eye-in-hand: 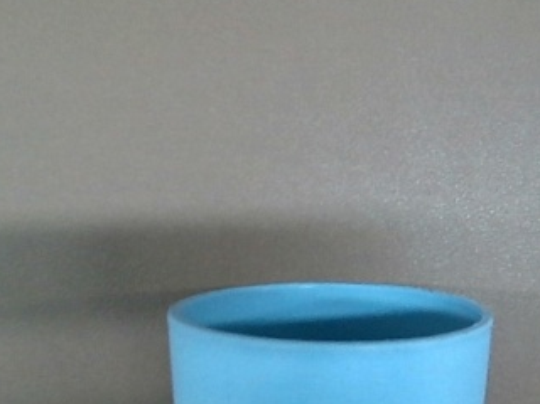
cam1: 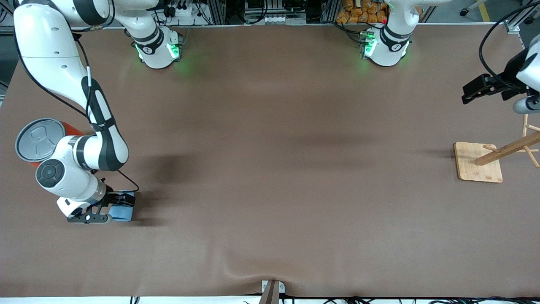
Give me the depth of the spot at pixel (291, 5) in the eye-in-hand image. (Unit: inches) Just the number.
7.9
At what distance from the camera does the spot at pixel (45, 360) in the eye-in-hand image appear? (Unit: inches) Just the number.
8.0
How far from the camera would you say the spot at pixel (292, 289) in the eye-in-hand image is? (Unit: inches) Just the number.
7.5
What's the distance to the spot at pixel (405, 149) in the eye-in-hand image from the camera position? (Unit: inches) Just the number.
7.7
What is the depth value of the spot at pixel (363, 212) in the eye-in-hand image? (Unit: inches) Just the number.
7.7
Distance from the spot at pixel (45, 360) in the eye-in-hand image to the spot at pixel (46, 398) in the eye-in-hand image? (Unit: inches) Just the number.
0.4
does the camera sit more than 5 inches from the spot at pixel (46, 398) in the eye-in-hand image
Yes.
